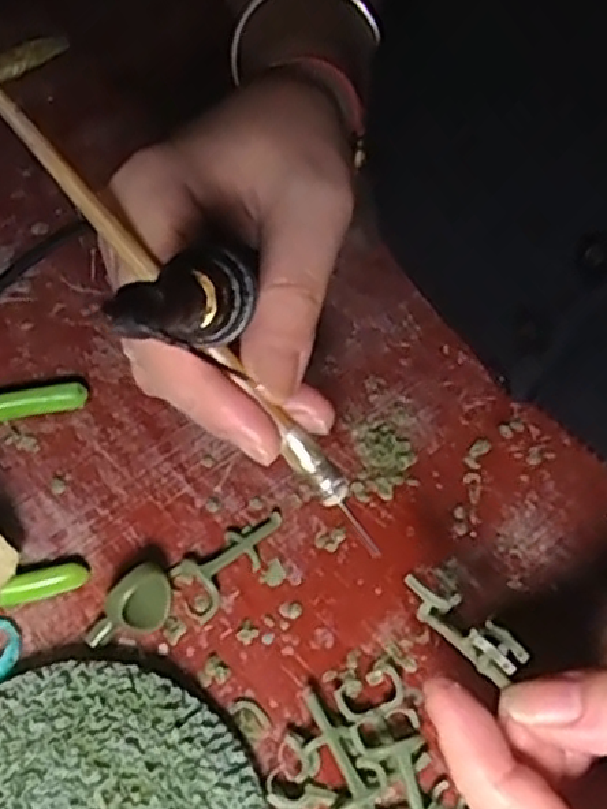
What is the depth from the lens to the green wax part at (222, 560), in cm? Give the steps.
Opposite edges: (281, 514), (187, 608)
Real size across the view: about 4.5 cm
Apparent size = sqrt((281 - 187)^2 + (608 - 514)^2) = 133 px
Focal length: about 860 px
Distance from the camera = focal length * real size / apparent size = 860 * 4.5 / 133 = 29.1 cm
